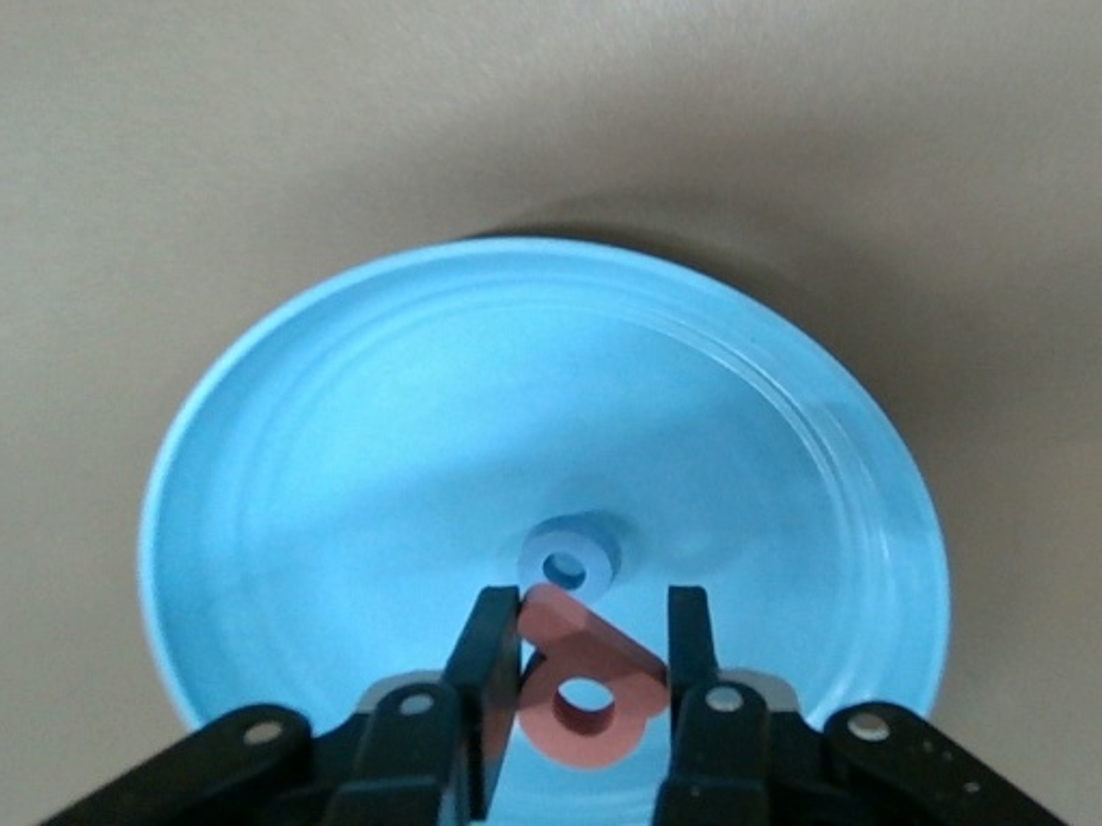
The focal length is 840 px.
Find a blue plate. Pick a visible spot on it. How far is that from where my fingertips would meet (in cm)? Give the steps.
Where the fingertips would meet: pixel (590, 633), depth ≈ 16.4 cm
Blue plate: pixel (361, 469), depth ≈ 21.2 cm
Ahead = object depth − fingertip depth = 21.2 − 16.4 = 4.8 cm
Right of the fingertips ≈ -6.1 cm
Down from the fingertips ≈ -2.4 cm
Total distance = √(ahead² + right² + down²) = √(4.8² + (-6.1)² + (-2.4)²) = 8.1 cm
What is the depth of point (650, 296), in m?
0.190
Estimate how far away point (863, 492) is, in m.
0.201
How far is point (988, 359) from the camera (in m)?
0.206
